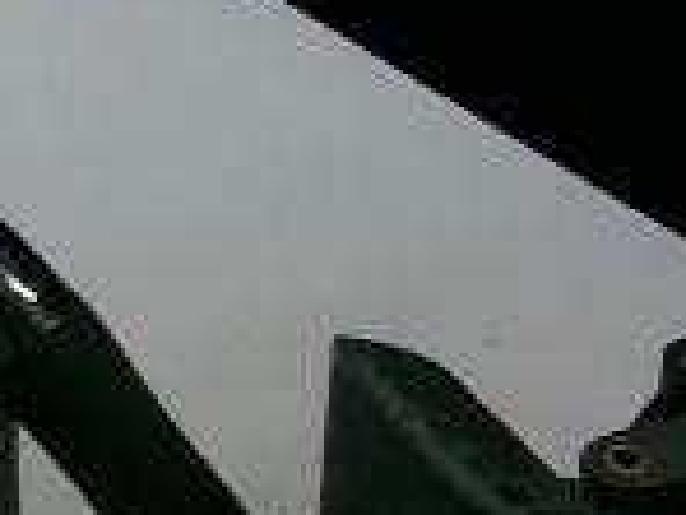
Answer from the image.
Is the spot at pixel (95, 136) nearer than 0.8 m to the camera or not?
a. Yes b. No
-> a
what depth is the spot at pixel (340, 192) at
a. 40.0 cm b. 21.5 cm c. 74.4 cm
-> a
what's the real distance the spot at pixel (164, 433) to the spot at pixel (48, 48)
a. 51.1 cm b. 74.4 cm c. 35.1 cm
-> c
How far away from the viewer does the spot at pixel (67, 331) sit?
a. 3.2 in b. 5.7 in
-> a
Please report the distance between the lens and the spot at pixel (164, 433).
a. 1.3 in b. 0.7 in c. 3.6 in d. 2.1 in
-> c
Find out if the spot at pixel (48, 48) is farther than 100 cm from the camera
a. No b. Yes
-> a
